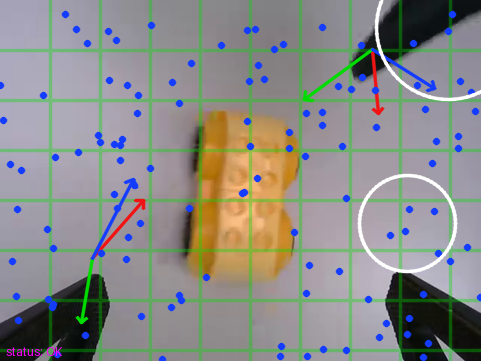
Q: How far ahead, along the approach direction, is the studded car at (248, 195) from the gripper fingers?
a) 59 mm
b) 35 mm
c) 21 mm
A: a)
